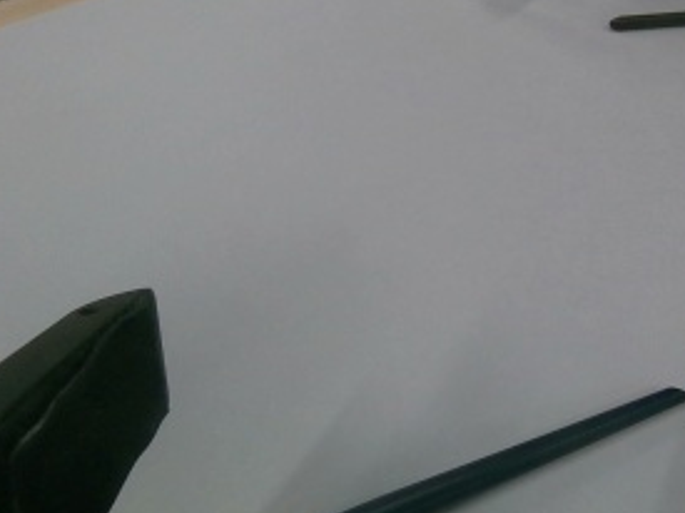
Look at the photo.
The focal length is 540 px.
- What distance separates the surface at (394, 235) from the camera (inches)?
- 7.8in
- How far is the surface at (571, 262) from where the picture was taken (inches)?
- 7.3in
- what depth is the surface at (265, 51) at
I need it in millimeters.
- 297mm
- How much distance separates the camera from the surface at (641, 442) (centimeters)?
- 13.9cm
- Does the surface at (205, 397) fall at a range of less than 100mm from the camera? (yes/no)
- no
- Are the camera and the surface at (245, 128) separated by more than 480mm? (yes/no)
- no
